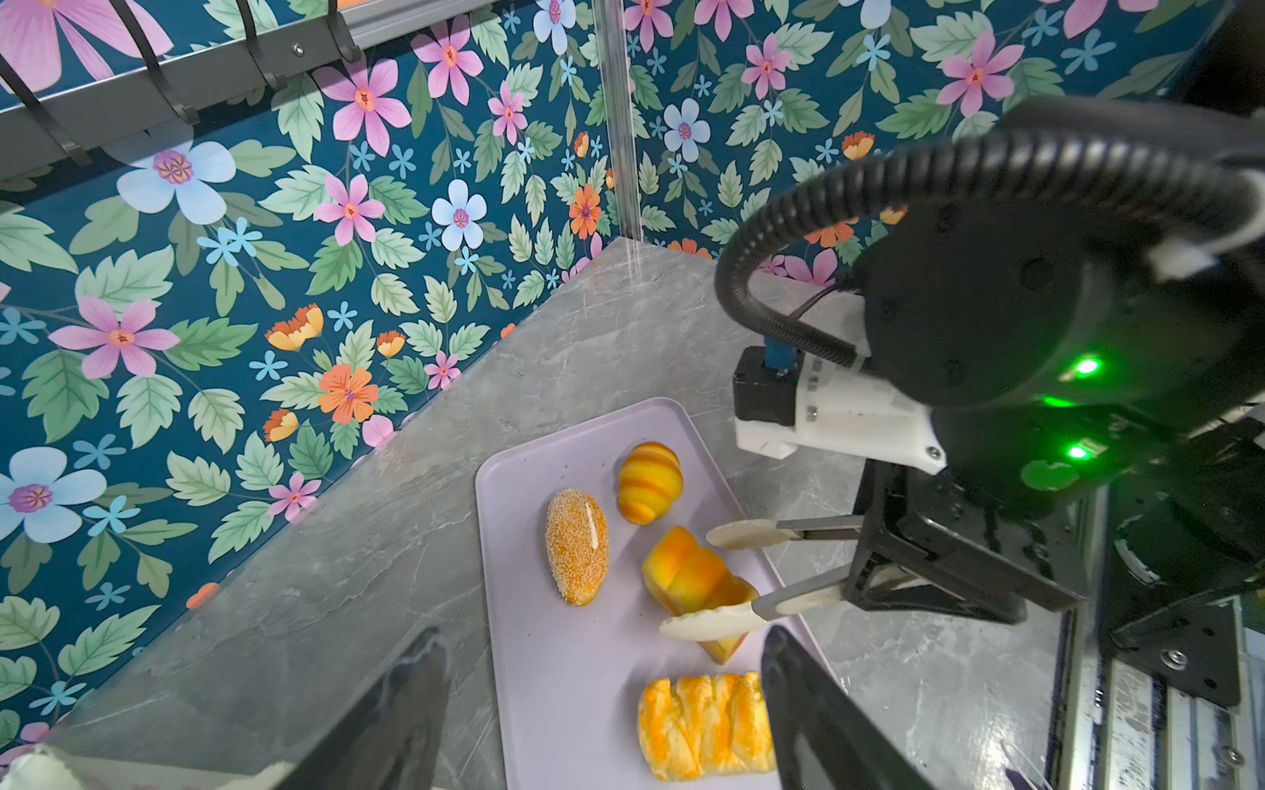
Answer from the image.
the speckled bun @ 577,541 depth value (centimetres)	41.5
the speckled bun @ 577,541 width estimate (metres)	0.058
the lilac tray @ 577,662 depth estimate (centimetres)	39.3
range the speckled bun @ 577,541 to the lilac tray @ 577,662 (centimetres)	9.7
